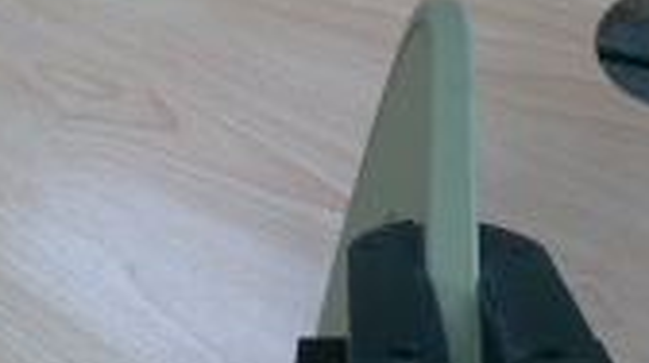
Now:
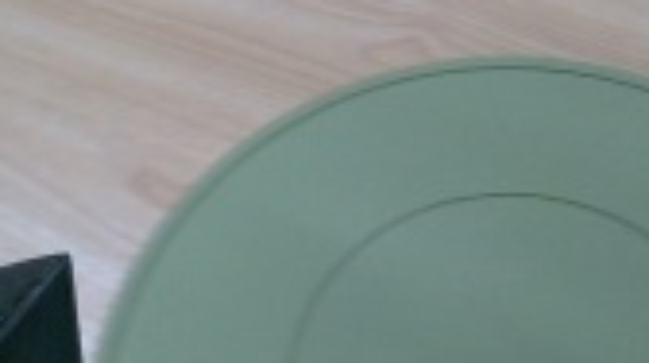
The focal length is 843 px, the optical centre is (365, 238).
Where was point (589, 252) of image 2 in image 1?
out of view
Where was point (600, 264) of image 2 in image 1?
out of view
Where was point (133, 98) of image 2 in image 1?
hidden
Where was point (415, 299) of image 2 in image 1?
out of view
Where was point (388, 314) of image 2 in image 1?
out of view
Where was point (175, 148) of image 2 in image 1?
out of view
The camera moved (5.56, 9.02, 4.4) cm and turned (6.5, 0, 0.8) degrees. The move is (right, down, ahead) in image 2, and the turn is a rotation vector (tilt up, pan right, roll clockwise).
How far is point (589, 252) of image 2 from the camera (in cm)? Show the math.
In image 1: out of view, so can't triangulate
Depth by eye ≈ 16.5 cm
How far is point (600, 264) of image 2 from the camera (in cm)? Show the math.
In image 1: out of view, so can't triangulate
Depth by eye ≈ 16.3 cm
